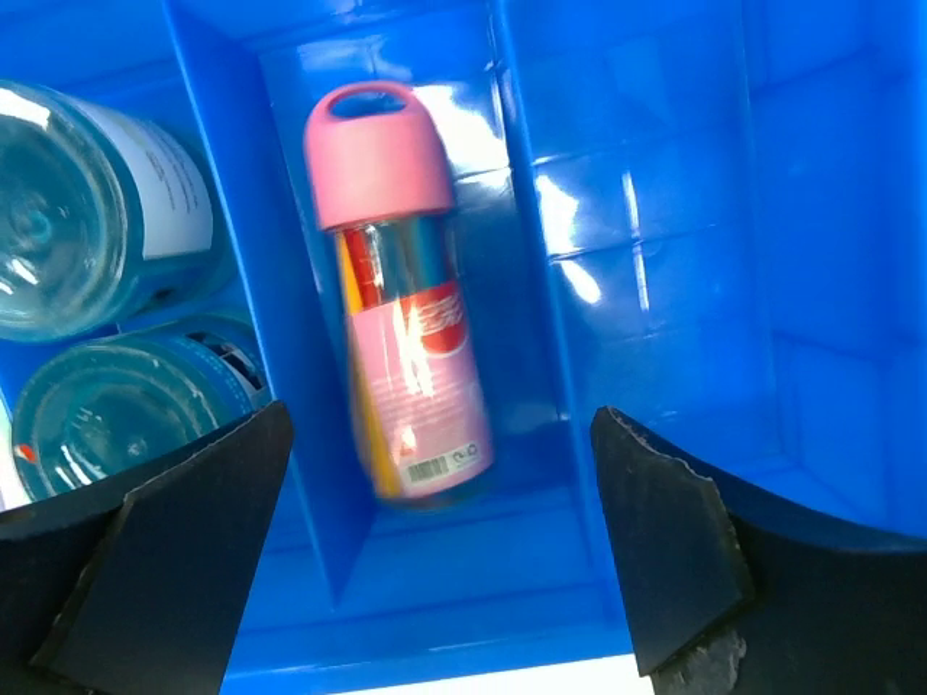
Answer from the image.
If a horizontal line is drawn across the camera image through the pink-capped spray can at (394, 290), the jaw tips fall below it.
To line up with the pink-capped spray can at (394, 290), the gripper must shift left.
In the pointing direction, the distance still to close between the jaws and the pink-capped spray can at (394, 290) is 4.0 centimeters.
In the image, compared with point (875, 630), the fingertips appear higher.
